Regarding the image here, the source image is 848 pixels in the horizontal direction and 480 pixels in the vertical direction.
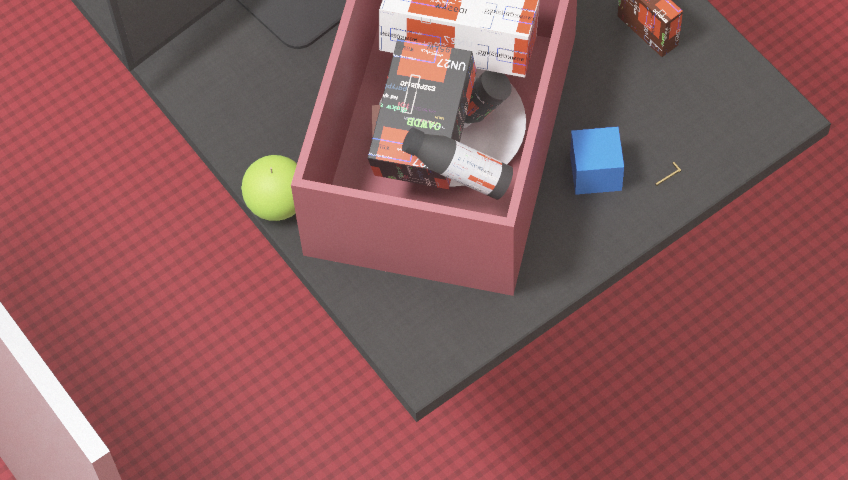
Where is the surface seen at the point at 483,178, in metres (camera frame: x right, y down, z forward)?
(0.068, -0.070, 2.407)

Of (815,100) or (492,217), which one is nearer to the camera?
(492,217)

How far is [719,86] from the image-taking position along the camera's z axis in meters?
2.65

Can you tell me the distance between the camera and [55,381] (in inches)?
79.75

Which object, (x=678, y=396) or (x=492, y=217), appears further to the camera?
(x=678, y=396)

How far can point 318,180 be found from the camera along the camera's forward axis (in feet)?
8.21

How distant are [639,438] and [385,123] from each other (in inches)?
44.34

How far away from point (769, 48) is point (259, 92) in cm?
137.6

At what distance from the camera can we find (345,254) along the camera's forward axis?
252.1 centimetres

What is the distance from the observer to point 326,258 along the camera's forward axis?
254.2 cm

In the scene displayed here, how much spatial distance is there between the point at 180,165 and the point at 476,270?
4.290 ft

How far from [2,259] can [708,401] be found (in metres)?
1.22

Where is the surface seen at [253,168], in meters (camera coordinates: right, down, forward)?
(-0.205, -0.086, 2.532)

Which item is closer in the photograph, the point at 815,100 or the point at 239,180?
the point at 239,180

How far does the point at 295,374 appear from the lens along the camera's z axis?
3.48 metres

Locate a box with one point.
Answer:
(466, 28)

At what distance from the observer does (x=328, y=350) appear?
11.478ft

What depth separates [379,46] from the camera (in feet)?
8.82
